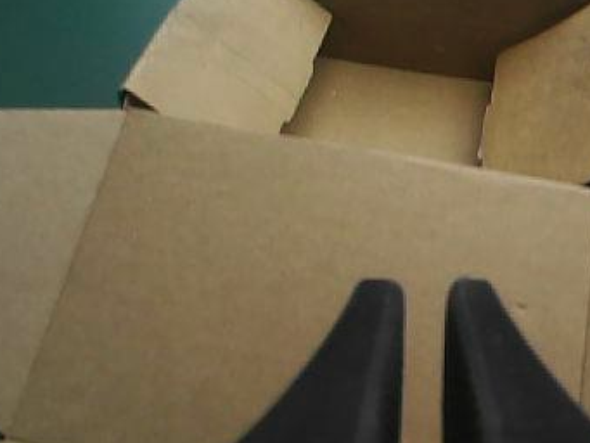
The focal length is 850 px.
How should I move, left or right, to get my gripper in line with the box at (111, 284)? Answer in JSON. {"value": "left"}
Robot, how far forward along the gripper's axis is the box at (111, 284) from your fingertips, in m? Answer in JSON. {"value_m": 0.286}
